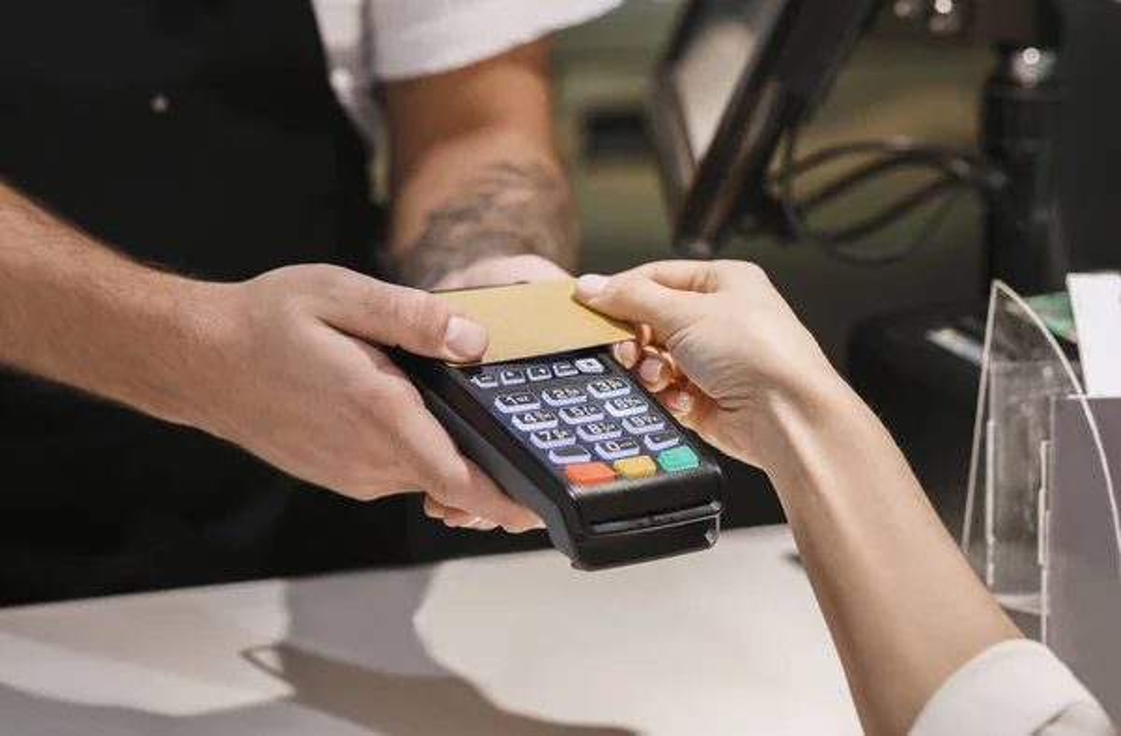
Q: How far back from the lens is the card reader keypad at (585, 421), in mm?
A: 938 mm
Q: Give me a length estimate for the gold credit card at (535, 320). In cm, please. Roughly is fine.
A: 8 cm
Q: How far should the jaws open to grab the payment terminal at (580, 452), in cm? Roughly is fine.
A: 7 cm
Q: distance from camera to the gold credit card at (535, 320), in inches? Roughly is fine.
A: 39 in
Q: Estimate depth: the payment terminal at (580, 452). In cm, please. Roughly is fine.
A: 91 cm
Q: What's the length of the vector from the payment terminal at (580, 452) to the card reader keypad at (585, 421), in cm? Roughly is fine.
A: 3 cm
